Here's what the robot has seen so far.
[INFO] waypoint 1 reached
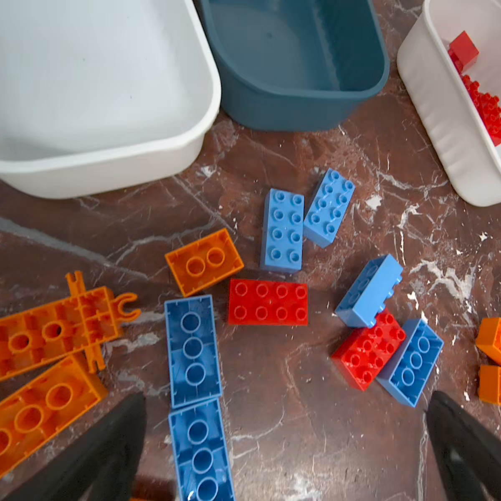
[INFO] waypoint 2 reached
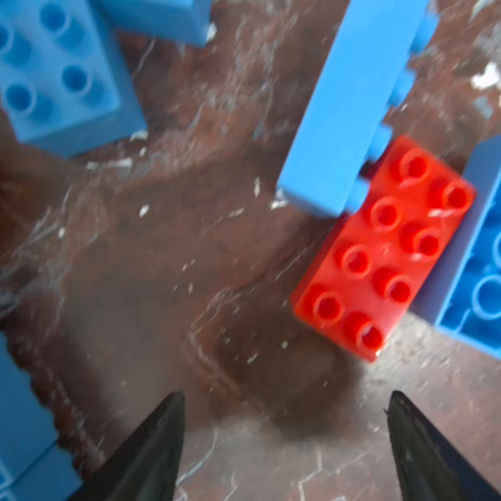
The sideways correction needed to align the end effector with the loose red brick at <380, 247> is 1.3 in to the right.
